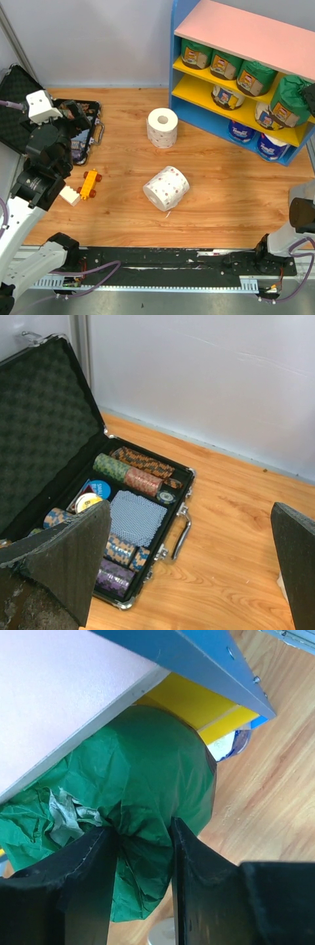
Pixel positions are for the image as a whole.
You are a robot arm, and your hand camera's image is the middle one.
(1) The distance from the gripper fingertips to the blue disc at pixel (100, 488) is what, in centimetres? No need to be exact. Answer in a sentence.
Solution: Distance from the claw tips to the blue disc at pixel (100, 488) is estimated at 43 cm.
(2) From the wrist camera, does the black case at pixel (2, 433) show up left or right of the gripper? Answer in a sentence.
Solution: Relative to my fingers, the black case at pixel (2, 433) is on my left.
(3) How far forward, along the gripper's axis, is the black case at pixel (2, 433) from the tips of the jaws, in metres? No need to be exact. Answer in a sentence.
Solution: Along the gripper's pointing direction, the black case at pixel (2, 433) lies ahead of the fingertips by 0.22 m.
